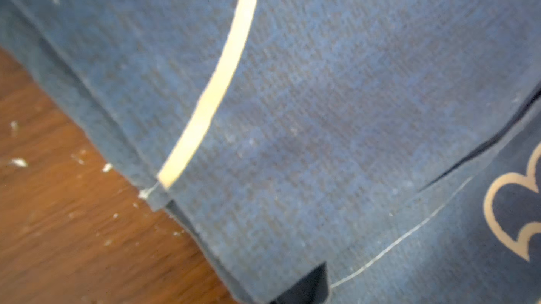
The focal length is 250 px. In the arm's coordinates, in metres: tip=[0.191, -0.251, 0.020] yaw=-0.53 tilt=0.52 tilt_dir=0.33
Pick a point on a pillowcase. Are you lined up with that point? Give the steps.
Pillowcase: pixel (322, 97)
Where the gripper would land: (291, 294)
Error right in the picture ≈ 0.007 m
Error up in the picture ≈ 0.068 m
Picture right, in the arm's axes = (cos(yaw), sin(yaw)) = (cos(-0.53), sin(-0.53)) = (0.863, -0.506)
Picture up, in the arm's axes = (-sin(yaw), cos(yaw)) = (0.506, 0.863)
Move = error right · picture right + error up · picture up = 0.007 · (0.863, -0.506) + 0.068 · (0.506, 0.863) = (0.040, 0.055) m
New position = tip + move = (0.191, -0.251) + (0.040, 0.055) = (0.231, -0.196) m
Length of the move = √(0.040² + 0.055²) = 0.068 m
Lined up (within 0.02 m)? 0.068 ≥ 0.02, so no
